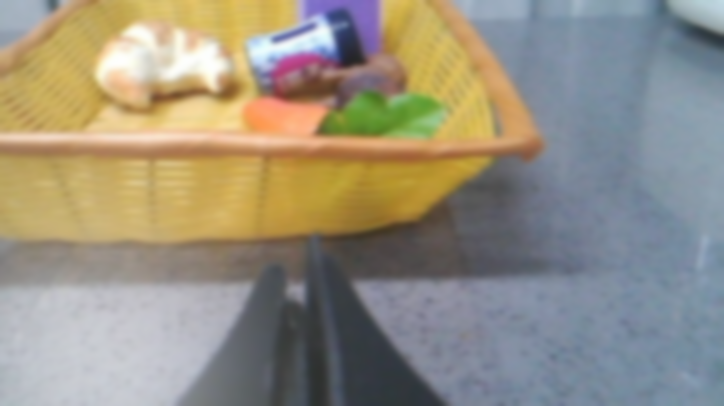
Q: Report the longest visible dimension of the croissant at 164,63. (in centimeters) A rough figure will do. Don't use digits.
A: Nine centimetres.
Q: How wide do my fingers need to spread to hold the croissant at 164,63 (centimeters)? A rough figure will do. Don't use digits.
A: Five centimetres.
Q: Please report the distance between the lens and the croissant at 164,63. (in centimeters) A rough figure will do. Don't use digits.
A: Forty-nine centimetres.
